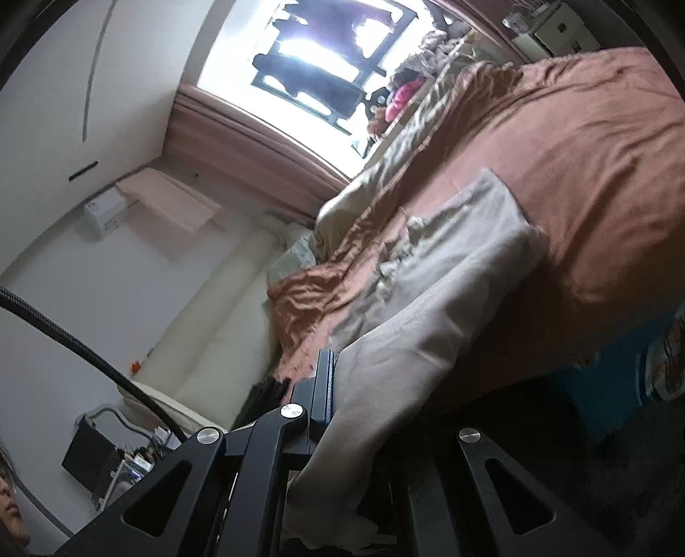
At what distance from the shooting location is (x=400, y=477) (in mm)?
54

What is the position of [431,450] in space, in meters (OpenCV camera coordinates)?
(0.024, 0.046, 0.061)

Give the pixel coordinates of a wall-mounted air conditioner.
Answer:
[107, 216]

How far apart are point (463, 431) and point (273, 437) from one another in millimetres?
54

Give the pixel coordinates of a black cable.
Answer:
[76, 344]

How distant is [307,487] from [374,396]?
35 millimetres

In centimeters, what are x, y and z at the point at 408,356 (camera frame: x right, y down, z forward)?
(2.1, 2.4, 8.2)

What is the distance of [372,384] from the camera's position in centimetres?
8.0

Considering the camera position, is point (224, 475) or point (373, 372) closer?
point (224, 475)

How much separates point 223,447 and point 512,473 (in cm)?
7.7

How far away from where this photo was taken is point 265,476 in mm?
51

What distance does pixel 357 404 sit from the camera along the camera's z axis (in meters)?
0.075

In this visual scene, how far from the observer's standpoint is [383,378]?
0.080 m

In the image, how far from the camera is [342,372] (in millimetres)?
99

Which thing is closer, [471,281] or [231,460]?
[231,460]

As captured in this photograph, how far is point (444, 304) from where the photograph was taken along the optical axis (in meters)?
0.087

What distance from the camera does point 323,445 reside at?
0.219ft

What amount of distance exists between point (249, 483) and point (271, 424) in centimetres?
2.4

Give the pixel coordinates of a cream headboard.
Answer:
(217, 308)
